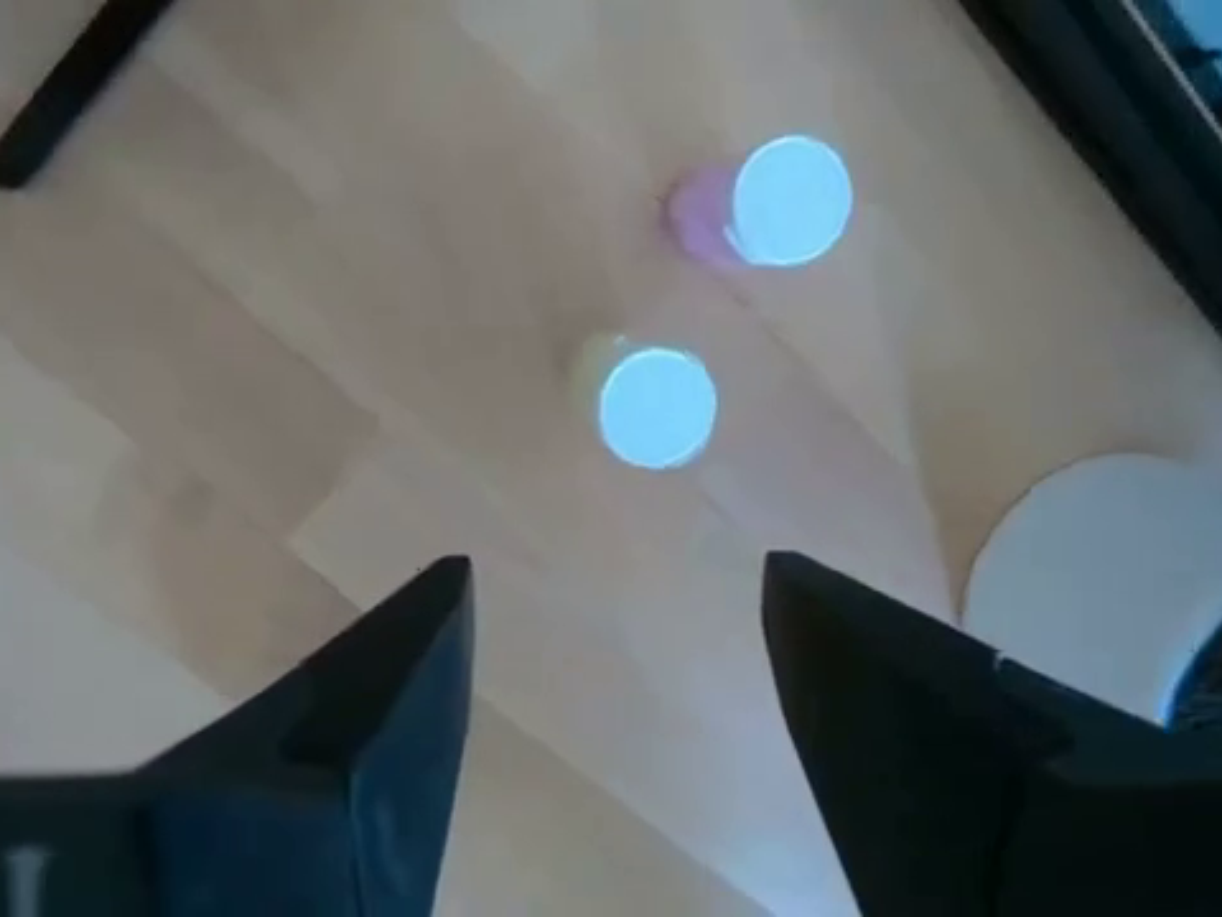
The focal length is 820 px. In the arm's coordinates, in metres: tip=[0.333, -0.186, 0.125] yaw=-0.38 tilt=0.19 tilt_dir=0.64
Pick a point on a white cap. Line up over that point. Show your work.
White cap: at (793, 189)
Where the gripper would land: (529, 427)
Error right in the picture ~ 0.050 m
Error up in the picture ~ 0.060 m
Picture right, in the arm's axes = (cos(yaw), sin(yaw)) = (cos(-0.38), sin(-0.38)) = (0.929, -0.371)
Picture up, in the arm's axes = (-sin(yaw), cos(yaw)) = (0.371, 0.929)
Move = error right * picture right + error up * picture up = 0.050 * (0.929, -0.371) + 0.060 * (0.371, 0.929) = (0.069, 0.037) m
New position = tip + move = (0.333, -0.186) + (0.069, 0.037) = (0.402, -0.149) m
Length of the move = sqrt(0.069**2 + 0.037**2) = 0.078 m
Lined up before the move (within 0.02 m)? 0.078 >= 0.02, so no
